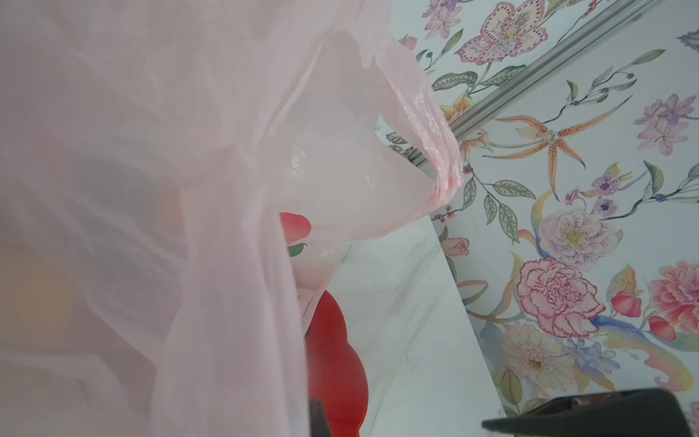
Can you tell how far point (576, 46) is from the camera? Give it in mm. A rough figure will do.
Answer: Estimated at 742 millimetres.
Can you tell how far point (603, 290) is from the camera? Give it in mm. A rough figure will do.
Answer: Estimated at 680 millimetres.
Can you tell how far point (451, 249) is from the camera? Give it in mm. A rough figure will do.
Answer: Estimated at 876 millimetres.
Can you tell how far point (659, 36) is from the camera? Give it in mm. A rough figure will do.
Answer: Estimated at 681 millimetres.
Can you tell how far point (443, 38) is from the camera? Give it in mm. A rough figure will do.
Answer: Estimated at 650 millimetres.
